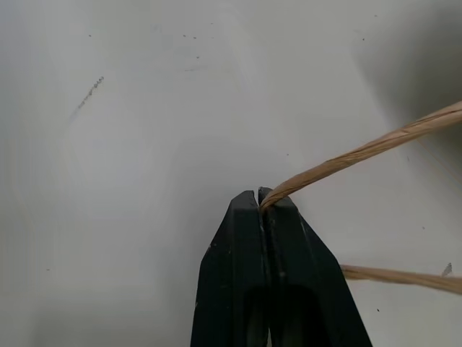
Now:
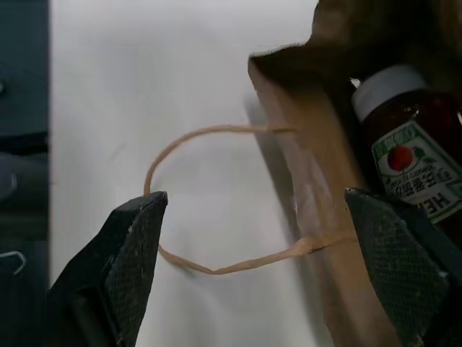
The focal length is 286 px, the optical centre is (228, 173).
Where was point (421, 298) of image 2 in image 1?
on the gripper
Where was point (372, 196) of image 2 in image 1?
on the gripper
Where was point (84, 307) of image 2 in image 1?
on the gripper
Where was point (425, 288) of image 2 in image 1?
on the gripper
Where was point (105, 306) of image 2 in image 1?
on the gripper
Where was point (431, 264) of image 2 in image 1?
on the gripper
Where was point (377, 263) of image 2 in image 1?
on the gripper
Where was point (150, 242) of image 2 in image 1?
on the gripper
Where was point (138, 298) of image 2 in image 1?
on the gripper
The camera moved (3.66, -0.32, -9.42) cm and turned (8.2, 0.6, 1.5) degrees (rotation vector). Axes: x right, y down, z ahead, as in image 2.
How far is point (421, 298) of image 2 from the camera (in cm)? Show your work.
Match in image 1: it moves with the camera, so can't triangulate
Estimated depth ≈ 6.3 cm
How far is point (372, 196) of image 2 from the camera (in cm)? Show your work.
Match in image 1: it moves with the camera, so can't triangulate
Estimated depth ≈ 8.7 cm
